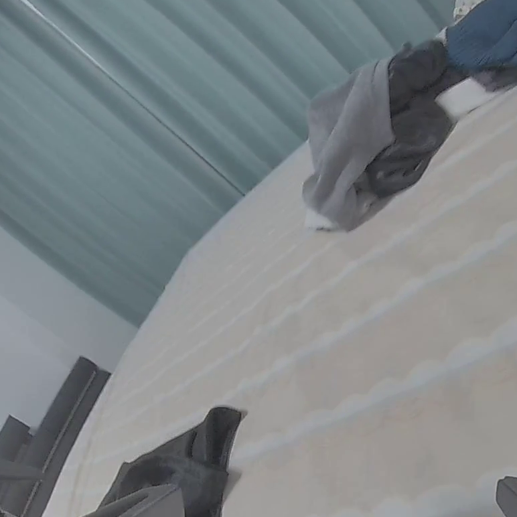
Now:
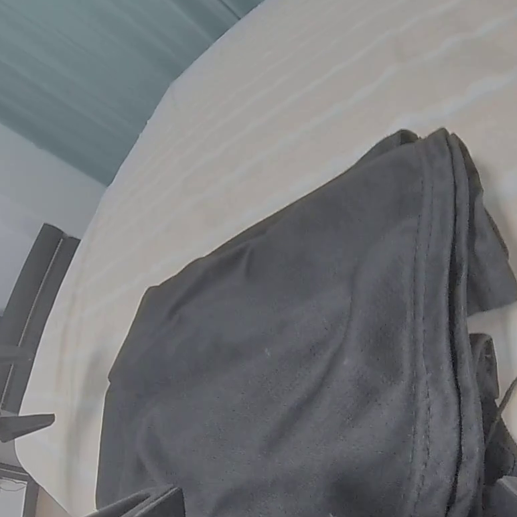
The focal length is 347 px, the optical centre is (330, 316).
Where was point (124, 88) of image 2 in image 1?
[152, 246]
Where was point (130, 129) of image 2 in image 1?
[158, 281]
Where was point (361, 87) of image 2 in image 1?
[243, 340]
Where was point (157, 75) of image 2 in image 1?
[178, 238]
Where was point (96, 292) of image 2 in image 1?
[103, 446]
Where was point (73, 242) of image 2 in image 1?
[103, 377]
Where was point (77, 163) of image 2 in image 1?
[112, 304]
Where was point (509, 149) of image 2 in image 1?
[266, 422]
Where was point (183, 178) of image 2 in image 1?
[162, 372]
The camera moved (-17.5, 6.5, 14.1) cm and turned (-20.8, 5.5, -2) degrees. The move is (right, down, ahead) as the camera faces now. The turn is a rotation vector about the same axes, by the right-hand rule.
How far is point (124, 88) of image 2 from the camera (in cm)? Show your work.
Match in image 1: (152, 246)
Lens distortion: too large to triangulate
Depth ≈ 147.1 cm
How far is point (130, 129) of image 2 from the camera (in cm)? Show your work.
Match in image 1: (158, 281)
Lens distortion: too large to triangulate
Depth ≈ 173.3 cm
